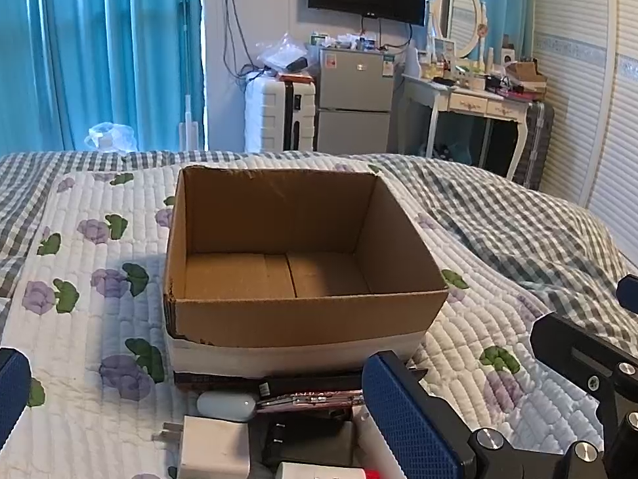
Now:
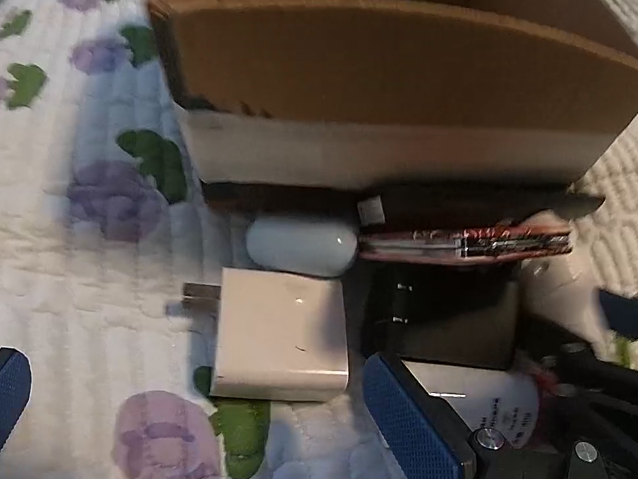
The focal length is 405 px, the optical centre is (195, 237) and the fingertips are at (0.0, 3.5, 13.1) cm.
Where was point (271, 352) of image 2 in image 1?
[210, 456]
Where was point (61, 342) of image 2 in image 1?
[100, 445]
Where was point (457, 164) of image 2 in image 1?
[313, 363]
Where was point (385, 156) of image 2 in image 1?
[273, 362]
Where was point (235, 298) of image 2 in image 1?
[190, 430]
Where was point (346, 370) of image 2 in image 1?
[249, 466]
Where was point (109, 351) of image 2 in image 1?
[123, 454]
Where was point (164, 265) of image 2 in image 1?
[152, 415]
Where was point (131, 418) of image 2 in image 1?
out of view
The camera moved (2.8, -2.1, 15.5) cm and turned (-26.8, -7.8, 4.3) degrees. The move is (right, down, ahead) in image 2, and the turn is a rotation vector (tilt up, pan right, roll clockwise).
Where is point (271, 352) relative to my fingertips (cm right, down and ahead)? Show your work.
In image 1: (210, 456)
Lens distortion: too large to triangulate
Depth by eye ≈ 14.0 cm
Right of the camera ≈ 2.8 cm
Down from the camera ≈ 4.1 cm
Offset = (right, down, depth) - fingertips = (2.8, 4.1, 14.0) - (0.0, 3.5, 13.1) = (2.8, 0.6, 0.9) cm
Between the fingers? maybe
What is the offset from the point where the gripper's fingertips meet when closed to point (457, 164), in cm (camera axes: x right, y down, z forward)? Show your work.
In image 1: (313, 363)
Lens distortion: too large to triangulate
Depth by eye ≈ 14.0 cm
Right of the camera ≈ 10.9 cm
Down from the camera ≈ -3.0 cm
Offset = (right, down, depth) - fingertips = (10.9, -3.0, 14.0) - (0.0, 3.5, 13.1) = (10.9, -6.5, 0.9) cm
Between the fingers? no
